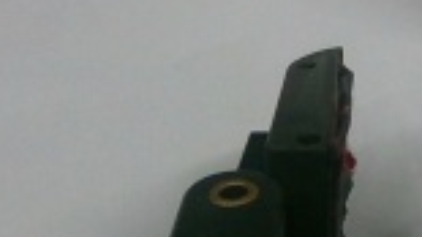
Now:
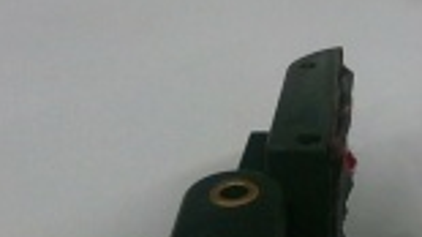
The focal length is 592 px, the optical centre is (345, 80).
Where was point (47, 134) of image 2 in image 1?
[47, 133]
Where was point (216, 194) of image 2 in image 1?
on the gripper
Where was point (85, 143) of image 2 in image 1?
[85, 141]
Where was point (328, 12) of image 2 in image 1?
[328, 8]
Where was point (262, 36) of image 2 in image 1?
[262, 33]
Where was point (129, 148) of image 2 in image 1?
[129, 146]
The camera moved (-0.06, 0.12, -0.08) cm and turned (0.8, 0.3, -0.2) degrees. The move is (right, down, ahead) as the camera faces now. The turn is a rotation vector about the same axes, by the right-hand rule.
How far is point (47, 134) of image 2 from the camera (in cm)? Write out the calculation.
Match in image 1: (47, 133)
Lens distortion: small
Corrected for the turn = (47, 133) rotated by (-0.8, -0.3, 0.2) degrees = (43, 140)
Shift in y = 140 - 134 = 6 px, too small to triangulate
Estimated depth ≈ 13.4 cm
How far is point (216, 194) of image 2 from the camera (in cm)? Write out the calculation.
Match in image 1: it moves with the camera, so can't triangulate
Estimated depth ≈ 6.6 cm
